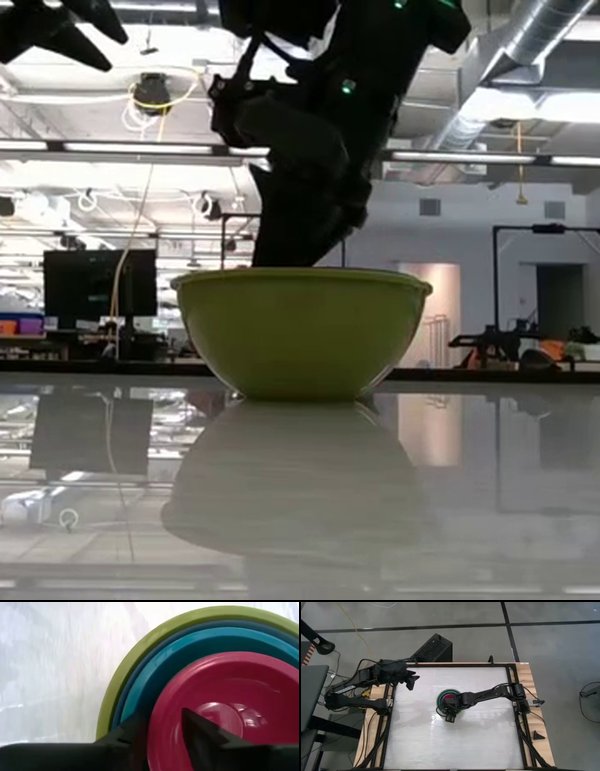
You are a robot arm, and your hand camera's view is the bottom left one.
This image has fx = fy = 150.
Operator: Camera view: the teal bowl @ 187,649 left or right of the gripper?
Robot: Right, no doubt.
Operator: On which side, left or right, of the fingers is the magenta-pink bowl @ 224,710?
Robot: Looks like right.
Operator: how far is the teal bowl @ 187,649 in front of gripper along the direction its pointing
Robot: 1 centimetre.
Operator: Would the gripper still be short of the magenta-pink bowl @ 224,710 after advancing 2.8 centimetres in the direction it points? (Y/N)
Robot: N
